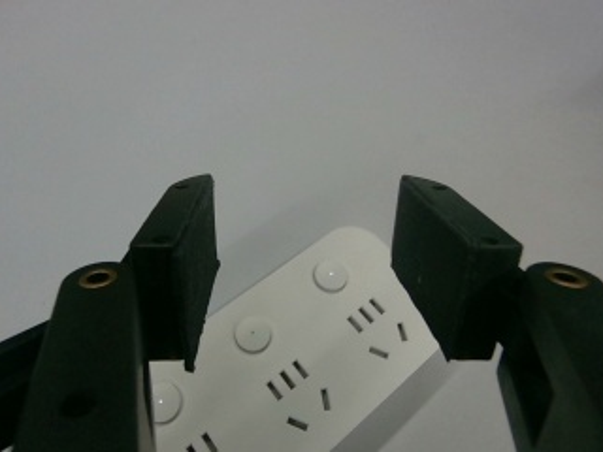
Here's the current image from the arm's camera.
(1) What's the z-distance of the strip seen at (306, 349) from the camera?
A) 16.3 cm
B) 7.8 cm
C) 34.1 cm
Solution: A
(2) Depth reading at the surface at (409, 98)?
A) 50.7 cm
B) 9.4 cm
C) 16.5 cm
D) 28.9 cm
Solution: D
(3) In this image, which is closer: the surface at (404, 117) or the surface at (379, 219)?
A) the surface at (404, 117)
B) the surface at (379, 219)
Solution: B
